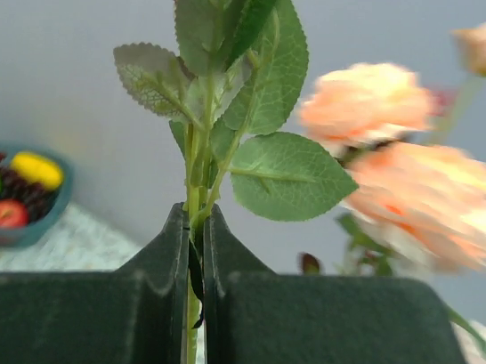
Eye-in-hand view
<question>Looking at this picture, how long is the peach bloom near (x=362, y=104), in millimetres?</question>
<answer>about 66 mm</answer>
